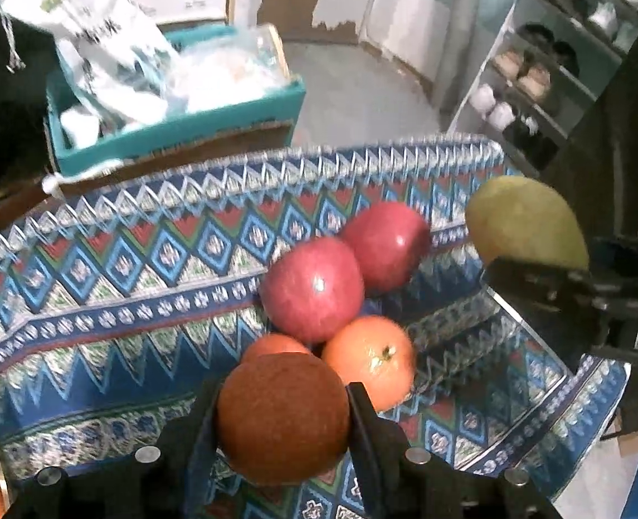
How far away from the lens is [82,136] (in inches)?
14.11

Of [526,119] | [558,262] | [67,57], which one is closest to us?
[558,262]

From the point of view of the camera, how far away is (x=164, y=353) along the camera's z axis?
0.663ft

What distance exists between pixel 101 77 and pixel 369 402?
477 mm

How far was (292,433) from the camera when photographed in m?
0.085

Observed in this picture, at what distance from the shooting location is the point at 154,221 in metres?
0.245

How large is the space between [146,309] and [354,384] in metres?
0.167

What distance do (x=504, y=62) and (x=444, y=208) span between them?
881 millimetres

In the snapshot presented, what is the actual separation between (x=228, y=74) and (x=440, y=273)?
37.9 cm

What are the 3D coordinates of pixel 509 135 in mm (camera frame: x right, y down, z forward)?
(620, -416, 936)

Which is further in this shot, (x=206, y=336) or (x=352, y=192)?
(x=352, y=192)

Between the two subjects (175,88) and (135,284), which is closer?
(135,284)

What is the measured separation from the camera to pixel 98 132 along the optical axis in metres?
0.369

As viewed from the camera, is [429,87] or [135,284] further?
[429,87]

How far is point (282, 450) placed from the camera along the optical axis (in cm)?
8.2

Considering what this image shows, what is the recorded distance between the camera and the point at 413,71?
58.23 inches

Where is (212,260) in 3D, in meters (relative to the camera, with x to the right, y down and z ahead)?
(-0.082, 0.000, 0.253)

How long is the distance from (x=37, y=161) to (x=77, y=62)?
36.3 cm

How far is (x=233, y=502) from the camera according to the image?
0.162 meters

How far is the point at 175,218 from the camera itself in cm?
25.4

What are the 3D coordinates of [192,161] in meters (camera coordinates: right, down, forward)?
(-0.166, -0.135, 0.426)

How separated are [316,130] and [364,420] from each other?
1.017 m

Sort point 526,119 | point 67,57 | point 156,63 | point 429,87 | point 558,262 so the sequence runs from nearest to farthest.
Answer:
1. point 558,262
2. point 67,57
3. point 156,63
4. point 526,119
5. point 429,87
